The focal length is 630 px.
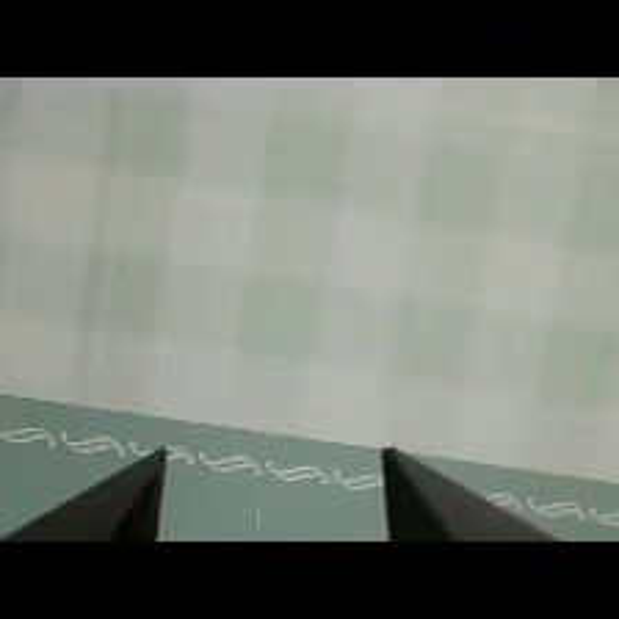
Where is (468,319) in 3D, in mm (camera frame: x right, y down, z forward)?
(105, -13, 334)

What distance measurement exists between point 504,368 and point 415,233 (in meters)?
0.09

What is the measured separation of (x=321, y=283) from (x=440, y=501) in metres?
0.19

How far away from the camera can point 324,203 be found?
0.32m

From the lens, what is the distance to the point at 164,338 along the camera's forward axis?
1.067ft

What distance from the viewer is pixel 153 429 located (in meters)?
0.33

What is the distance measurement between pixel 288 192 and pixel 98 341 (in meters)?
0.12

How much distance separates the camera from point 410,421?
337 mm

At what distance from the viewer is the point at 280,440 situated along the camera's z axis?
33.4cm

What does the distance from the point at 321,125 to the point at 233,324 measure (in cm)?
11.1

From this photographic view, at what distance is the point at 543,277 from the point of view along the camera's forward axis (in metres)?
0.33

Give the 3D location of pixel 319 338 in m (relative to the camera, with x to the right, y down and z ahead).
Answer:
(0.026, -0.003, 0.330)

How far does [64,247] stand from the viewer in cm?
31.8

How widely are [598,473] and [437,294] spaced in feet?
0.44

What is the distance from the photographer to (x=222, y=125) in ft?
1.04

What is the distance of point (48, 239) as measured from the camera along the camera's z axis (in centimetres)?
31.8

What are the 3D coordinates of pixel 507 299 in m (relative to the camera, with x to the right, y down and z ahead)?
(0.125, -0.023, 0.333)

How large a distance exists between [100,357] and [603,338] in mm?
265
